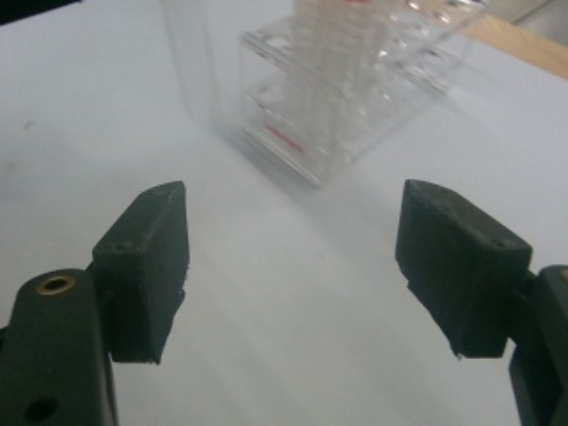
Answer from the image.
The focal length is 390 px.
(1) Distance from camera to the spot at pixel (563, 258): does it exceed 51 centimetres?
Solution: No
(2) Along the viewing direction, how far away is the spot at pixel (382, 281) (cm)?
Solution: Close to 21.8 centimetres.
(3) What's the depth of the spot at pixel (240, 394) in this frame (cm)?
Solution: Its depth is about 17.8 centimetres.
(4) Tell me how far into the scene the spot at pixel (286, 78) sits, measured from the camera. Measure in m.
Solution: I'd estimate 0.220 metres.
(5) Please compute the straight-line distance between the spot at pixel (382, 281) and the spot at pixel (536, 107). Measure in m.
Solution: They're about 0.217 metres apart.
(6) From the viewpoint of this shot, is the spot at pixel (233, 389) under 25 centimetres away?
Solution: Yes
